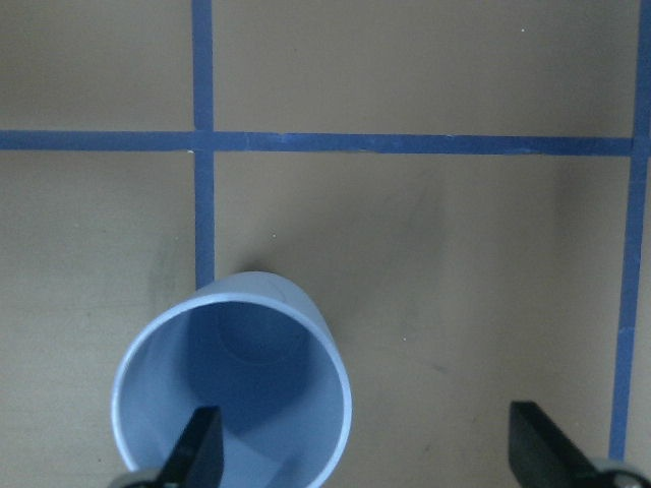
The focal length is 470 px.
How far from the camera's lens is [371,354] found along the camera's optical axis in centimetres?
26.1

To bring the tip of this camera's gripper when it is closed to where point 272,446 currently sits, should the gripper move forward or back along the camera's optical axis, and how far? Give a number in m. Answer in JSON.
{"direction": "forward", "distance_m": 0.036}

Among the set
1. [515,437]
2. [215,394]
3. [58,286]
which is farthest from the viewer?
[58,286]

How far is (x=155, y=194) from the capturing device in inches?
9.66

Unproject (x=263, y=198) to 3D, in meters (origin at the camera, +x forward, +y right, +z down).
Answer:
(0.248, -0.033, -0.024)

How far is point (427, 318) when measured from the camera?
26.0 cm

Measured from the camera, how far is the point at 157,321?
15.1cm

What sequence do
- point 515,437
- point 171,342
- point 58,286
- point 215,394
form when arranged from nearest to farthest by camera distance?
point 515,437
point 171,342
point 215,394
point 58,286

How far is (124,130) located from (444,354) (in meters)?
0.21

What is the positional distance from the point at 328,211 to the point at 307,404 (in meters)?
0.10

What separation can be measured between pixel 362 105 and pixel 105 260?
157 mm

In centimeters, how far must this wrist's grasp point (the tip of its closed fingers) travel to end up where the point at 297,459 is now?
3.7

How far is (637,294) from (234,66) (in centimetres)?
25.2

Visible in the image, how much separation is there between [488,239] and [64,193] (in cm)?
22.4

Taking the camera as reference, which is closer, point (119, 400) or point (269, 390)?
point (119, 400)

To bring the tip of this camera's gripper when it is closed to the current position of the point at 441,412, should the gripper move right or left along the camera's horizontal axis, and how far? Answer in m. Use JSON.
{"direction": "right", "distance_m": 0.053}

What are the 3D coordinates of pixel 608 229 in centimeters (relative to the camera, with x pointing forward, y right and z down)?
(25.9, 15.4, -0.8)

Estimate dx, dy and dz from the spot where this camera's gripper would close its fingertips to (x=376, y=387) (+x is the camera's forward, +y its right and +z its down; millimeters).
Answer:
(104, 16, 23)

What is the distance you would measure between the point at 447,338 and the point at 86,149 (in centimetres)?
21.5

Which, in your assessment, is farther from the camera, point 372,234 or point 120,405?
point 372,234

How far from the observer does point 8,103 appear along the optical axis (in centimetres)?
23.6

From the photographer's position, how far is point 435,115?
0.25 meters

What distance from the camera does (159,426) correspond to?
0.18 m

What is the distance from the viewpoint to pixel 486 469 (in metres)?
0.27

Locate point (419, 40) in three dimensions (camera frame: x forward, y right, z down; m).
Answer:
(0.243, 0.047, -0.105)

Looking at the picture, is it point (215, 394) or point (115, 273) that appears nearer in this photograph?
point (215, 394)

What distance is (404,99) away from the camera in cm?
24.6
